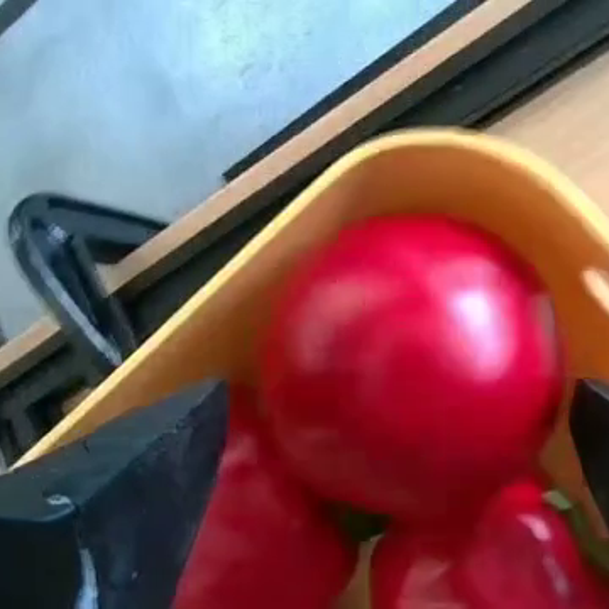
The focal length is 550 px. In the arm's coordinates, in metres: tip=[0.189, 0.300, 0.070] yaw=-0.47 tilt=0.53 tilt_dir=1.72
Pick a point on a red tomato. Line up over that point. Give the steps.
Red tomato: pixel (408, 366)
Spot straight below the gripper: (393, 405)
Gap right in the image ≈ 0.005 m
Gap up in the image ≈ 0.008 m
Image right, in the arm's axes = (cos(yaw), sin(yaw)) = (cos(-0.47), sin(-0.47)) = (0.892, -0.453)
Image up, in the arm's axes = (-sin(yaw), cos(yaw)) = (0.453, 0.892)
Move = gap right × image right + gap up × image up = 0.005 × (0.892, -0.453) + 0.008 × (0.453, 0.892) = (0.008, 0.005) m
Target = tip + move = (0.189, 0.300) + (0.008, 0.005) = (0.197, 0.305) m
Length of the move = √(0.008² + 0.005²) = 0.009 m
Lined up before the move (within 0.02 m)? 0.009 < 0.02, so yes
